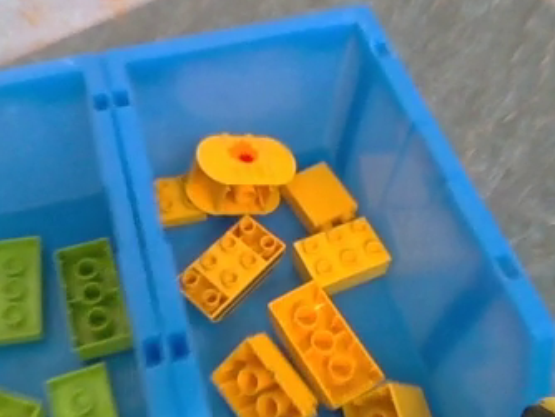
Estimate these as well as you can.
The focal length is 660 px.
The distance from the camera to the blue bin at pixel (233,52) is 14.1 inches.
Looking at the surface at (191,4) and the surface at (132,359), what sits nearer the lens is the surface at (132,359).
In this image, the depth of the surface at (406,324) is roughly 15.2 inches.
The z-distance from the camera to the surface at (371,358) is 13.9 inches.
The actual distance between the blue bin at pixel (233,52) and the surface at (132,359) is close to 7.1 inches.
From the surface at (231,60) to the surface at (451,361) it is 7.6 inches.
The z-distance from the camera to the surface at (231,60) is 14.2 inches.
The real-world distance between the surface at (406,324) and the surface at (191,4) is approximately 12.4 inches.
